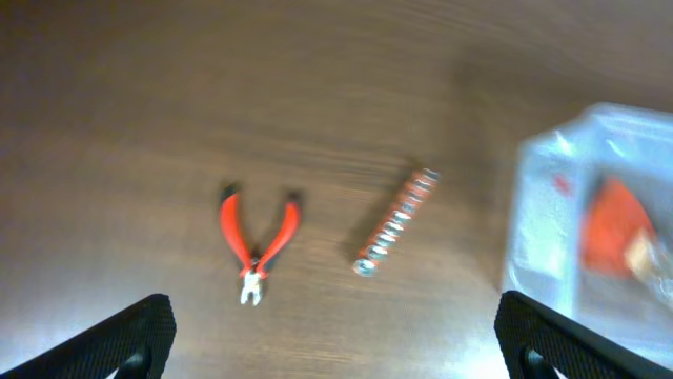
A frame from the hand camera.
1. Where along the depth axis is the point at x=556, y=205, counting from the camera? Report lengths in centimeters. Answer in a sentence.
Along the camera's viewing axis, the point at x=556, y=205 is 27.7 cm out.
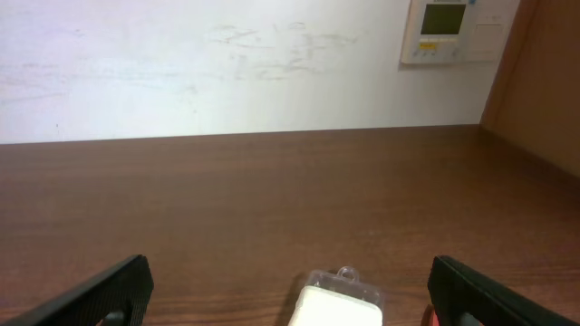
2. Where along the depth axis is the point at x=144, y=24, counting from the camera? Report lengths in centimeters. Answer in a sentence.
Along the camera's viewing axis, the point at x=144, y=24 is 51.2 cm out.
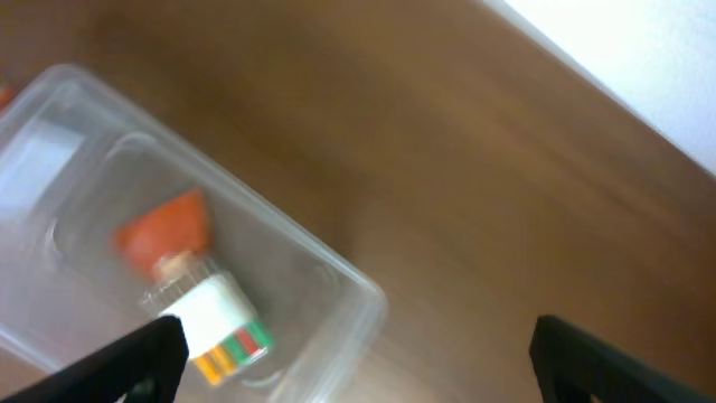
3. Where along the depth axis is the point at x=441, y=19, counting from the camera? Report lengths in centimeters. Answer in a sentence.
Along the camera's viewing axis, the point at x=441, y=19 is 41.4 cm out.
